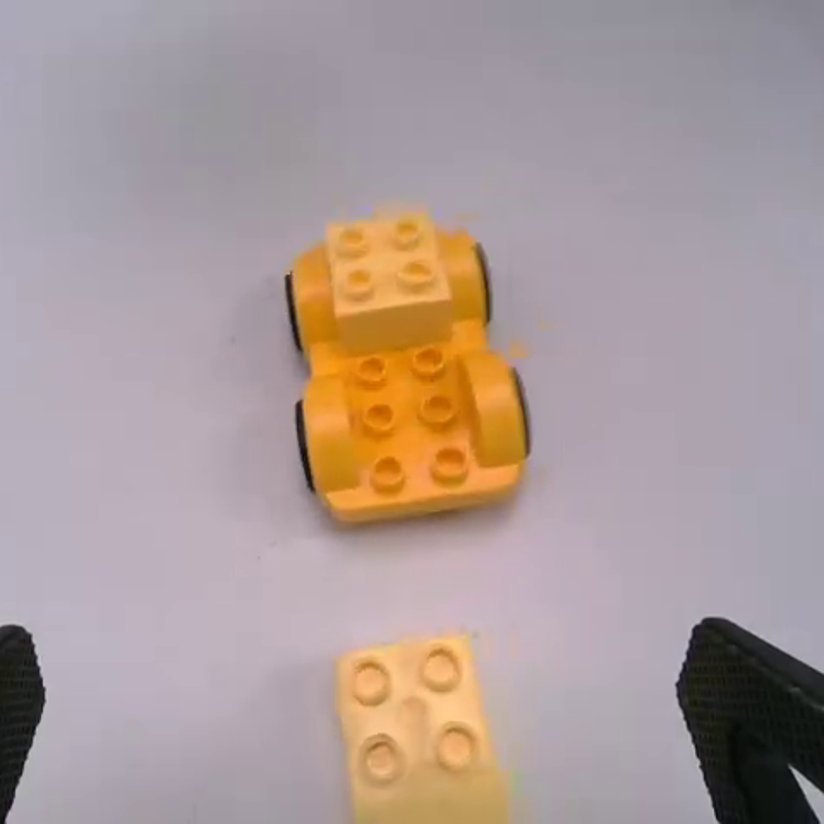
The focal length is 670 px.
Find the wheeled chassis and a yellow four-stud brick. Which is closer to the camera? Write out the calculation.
Wheeled chassis: pixel (409, 393), depth ≈ 18.2 cm
Yellow four-stud brick: pixel (421, 788), depth ≈ 13.8 cm
Compare the depths: 13.8 < 18.2
Closer to the camera: yellow four-stud brick
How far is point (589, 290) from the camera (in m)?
0.22
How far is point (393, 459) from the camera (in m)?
0.17
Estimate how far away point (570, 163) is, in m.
0.25
